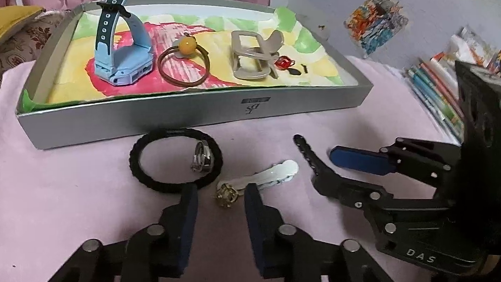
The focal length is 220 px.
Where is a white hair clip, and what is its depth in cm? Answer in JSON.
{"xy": [271, 174], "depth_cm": 14.1}
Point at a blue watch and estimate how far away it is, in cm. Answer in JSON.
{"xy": [123, 60], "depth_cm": 16.2}
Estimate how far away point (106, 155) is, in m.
0.128
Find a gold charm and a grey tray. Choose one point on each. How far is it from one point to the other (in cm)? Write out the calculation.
Gold charm: pixel (226, 196), depth ≈ 12.4 cm
Grey tray: pixel (189, 117), depth ≈ 14.4 cm
Gap across the image ≈ 5.4 cm
Depth gap = 14.4 − 12.4 = 2.0 cm
Distance = √(gap across the image² + depth gap²) = √(5.4² + 2.0²) = 5.8 cm
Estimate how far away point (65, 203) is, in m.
0.101
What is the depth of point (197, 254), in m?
0.104
